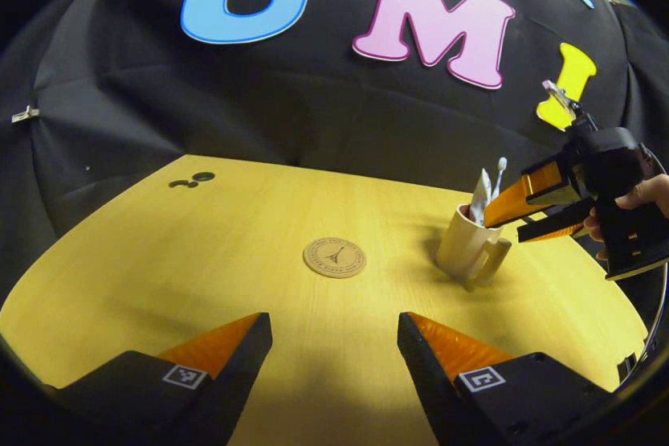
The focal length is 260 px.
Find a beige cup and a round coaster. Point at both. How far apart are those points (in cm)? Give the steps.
Beige cup: at (472, 247), depth: about 30.9 cm
Round coaster: at (336, 259), depth: about 34.1 cm
Difference in the image plane: about 18.4 cm
Depth difference = 34.1 - 30.9 = 3.2 cm
Total distance = sqrt(difference in the image plane^2 + depth difference^2) = sqrt(18.4^2 + 3.2^2) = 18.7 cm
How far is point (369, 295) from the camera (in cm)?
29.2
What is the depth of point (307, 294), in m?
0.280
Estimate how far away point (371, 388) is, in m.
0.178
